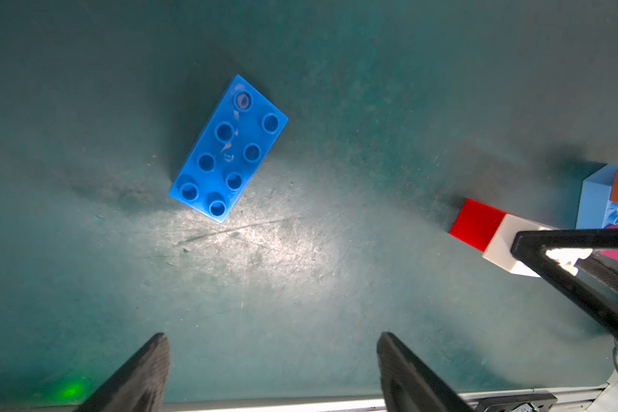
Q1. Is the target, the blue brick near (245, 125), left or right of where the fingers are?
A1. left

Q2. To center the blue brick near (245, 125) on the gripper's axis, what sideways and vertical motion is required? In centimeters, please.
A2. left 1 centimeter and up 7 centimeters

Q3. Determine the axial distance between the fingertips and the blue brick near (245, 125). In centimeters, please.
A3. about 6 centimeters

